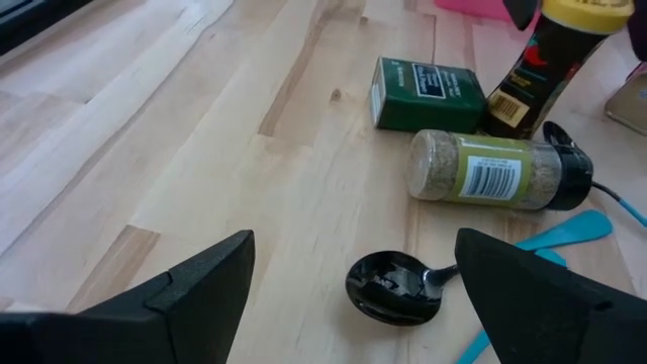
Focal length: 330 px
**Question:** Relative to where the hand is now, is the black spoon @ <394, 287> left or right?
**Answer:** Right, as far as I can tell.

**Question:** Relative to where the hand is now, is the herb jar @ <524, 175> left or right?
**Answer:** Right, as far as I can tell.

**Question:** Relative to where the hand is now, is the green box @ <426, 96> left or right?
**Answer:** Right, as far as I can tell.

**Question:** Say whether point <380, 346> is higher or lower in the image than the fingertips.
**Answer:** Point <380, 346> is lower in the image.

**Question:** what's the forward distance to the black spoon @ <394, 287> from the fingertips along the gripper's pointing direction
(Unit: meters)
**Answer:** Roughly 0.035 meters.

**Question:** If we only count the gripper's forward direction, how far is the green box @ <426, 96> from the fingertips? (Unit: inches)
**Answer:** The green box @ <426, 96>: 6.1 inches.

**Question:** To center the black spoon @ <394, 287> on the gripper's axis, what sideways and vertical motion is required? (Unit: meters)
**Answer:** Shift 0.023 meters right and 0.045 meters down.

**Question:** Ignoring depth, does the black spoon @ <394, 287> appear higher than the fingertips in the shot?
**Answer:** No.

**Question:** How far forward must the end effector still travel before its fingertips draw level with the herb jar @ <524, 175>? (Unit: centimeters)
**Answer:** Around 8.9 centimeters forward.

